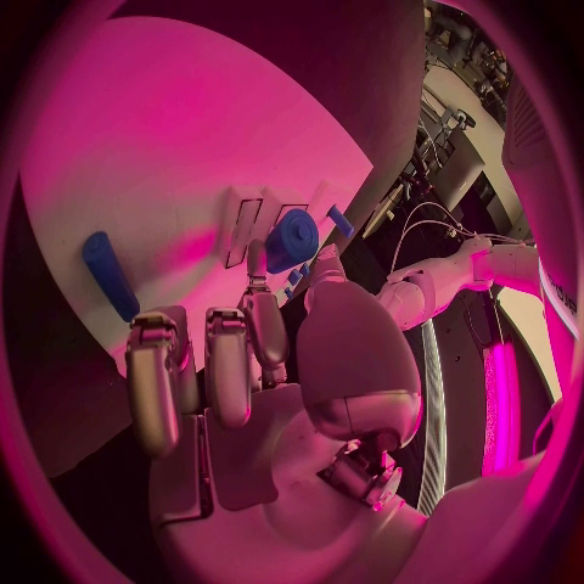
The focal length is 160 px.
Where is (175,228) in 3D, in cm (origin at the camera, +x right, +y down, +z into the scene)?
(-6.7, -3.0, 8.2)

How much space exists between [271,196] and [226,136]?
0.051 m

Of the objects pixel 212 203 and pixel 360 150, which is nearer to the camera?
pixel 212 203

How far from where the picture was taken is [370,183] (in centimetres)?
31.7

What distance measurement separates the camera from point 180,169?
0.062m

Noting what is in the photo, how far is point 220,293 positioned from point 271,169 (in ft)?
0.389

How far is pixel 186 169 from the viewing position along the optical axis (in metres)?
0.065

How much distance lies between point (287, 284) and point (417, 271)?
30.4 centimetres

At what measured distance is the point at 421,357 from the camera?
206.6cm

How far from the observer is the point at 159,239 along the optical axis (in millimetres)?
77

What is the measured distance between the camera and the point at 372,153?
0.700 ft

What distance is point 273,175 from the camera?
0.113 metres

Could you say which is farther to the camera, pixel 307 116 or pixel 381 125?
pixel 381 125

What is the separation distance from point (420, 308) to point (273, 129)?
0.360 m

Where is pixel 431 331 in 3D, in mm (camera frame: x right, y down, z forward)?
(2789, 626, 2415)

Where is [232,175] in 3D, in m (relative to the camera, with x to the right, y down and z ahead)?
(-0.034, -0.058, 0.089)

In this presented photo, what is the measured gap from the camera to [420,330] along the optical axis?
99.88 inches

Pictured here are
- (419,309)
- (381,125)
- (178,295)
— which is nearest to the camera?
(178,295)

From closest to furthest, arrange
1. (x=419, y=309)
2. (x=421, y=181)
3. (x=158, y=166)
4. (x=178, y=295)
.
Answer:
(x=158, y=166), (x=178, y=295), (x=419, y=309), (x=421, y=181)

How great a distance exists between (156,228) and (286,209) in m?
0.090

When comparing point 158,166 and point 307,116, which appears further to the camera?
point 307,116

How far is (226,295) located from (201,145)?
0.144m

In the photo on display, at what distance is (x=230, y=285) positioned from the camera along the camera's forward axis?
17.8cm
